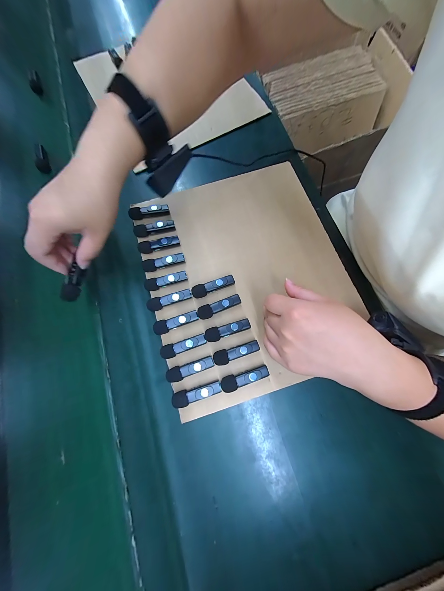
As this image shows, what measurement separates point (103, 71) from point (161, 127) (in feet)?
1.469

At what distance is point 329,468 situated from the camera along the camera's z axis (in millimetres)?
240

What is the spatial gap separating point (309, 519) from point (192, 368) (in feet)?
0.734

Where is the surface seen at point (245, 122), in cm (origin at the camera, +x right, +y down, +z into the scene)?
(4.6, -33.8, 37.5)

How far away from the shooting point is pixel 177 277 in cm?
28.9

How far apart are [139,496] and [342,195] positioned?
1.868 ft

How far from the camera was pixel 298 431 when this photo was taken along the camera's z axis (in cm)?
25.0

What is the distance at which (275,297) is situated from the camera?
0.211 metres

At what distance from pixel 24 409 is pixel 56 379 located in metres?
0.163

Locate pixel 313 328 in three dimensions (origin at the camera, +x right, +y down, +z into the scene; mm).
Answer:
(85, 31, 179)

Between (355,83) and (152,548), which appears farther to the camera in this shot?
(355,83)

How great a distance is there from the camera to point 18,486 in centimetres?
63.1

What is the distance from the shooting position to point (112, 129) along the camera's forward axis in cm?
18.9

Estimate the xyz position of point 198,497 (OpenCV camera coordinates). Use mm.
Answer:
(-29, 247, 236)

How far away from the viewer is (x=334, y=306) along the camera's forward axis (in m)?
0.194

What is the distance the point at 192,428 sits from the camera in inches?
9.84

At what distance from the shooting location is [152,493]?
0.788 ft

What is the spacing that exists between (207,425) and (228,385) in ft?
0.189

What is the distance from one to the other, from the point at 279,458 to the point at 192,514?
12.3 centimetres

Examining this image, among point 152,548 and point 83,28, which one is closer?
point 152,548

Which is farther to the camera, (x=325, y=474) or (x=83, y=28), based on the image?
(x=83, y=28)
